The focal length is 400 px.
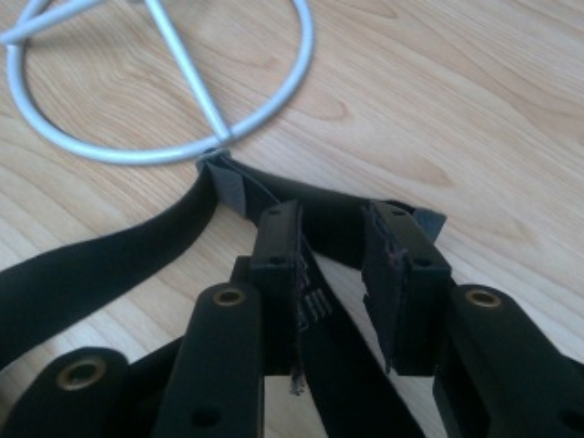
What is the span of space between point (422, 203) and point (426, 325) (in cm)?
8.4

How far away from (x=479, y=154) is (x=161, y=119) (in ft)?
0.434

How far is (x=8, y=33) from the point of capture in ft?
0.565

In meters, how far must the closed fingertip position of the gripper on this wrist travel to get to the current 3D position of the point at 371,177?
0.055

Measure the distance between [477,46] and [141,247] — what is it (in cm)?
17.1

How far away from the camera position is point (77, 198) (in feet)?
0.502

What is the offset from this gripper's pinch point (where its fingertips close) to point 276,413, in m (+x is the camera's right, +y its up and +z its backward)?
(-0.014, -0.055, -0.012)

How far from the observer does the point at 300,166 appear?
0.521 ft

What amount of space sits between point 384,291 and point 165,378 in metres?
0.047

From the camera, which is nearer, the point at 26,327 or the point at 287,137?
the point at 26,327

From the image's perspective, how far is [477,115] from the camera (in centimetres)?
16.9

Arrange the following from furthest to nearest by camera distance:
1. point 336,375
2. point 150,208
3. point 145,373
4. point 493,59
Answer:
point 493,59 → point 150,208 → point 336,375 → point 145,373

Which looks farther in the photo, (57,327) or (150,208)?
(150,208)

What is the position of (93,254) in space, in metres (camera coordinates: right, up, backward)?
(-0.062, -0.011, -0.124)

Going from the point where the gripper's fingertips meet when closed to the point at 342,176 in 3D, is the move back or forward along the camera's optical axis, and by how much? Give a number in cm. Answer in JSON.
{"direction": "forward", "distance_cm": 4.5}

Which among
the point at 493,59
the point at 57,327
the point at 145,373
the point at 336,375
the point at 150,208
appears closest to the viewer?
the point at 145,373

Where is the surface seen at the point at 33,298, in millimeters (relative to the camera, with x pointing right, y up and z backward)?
(-66, -20, -101)

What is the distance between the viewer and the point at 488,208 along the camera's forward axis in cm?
15.2

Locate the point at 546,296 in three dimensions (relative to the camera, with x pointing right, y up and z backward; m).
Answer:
(0.090, -0.027, -0.140)

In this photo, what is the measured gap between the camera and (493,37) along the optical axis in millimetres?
186

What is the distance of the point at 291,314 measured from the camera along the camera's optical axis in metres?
0.077

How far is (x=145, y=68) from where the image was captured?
0.177m

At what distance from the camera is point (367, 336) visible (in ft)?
0.388

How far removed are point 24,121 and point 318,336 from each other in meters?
0.156

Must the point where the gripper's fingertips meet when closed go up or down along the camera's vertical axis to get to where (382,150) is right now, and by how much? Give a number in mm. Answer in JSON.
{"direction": "up", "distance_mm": 34}

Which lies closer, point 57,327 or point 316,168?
point 57,327

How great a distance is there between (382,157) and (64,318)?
12.8 centimetres
